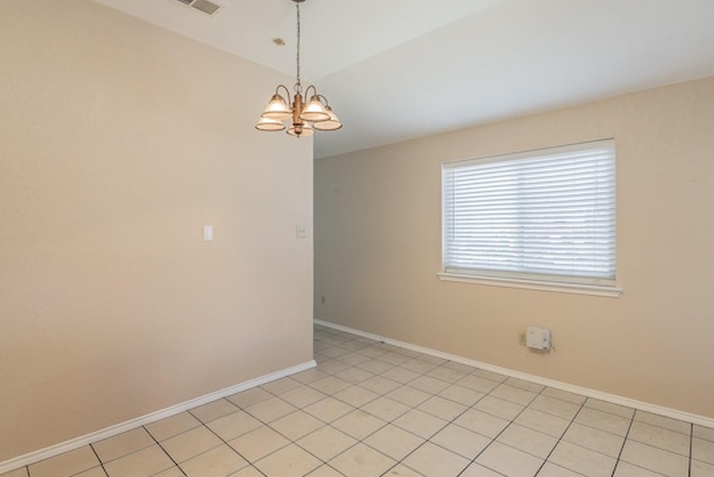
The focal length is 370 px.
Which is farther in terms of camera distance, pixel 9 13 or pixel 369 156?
pixel 369 156

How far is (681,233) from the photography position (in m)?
2.63

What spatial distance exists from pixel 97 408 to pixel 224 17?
2.66 meters

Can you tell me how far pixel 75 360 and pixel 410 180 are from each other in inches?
133

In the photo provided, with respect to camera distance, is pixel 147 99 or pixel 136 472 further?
pixel 147 99

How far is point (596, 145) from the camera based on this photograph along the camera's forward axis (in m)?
2.99

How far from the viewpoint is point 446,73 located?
297 centimetres

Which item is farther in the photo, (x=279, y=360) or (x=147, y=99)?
(x=279, y=360)

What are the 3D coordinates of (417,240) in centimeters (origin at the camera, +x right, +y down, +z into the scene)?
(68, 2, 414)

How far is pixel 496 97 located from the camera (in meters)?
3.13

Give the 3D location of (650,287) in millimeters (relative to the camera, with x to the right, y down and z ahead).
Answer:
(2151, 355, 2757)

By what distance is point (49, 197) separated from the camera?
6.84ft

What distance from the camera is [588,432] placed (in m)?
2.49

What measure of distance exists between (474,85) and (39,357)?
11.6ft

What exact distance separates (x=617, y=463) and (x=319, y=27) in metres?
3.28

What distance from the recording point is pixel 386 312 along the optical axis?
4463 millimetres

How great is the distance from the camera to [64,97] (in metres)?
2.13

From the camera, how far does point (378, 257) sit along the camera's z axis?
4.54 meters

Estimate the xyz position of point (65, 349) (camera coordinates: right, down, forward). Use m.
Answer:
(-1.75, 0.67, 2.15)

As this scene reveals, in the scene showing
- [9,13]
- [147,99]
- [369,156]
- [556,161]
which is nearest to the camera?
[9,13]

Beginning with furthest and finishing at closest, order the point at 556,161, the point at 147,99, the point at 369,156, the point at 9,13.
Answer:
the point at 369,156 → the point at 556,161 → the point at 147,99 → the point at 9,13

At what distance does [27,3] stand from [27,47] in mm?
244

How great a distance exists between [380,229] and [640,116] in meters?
2.64
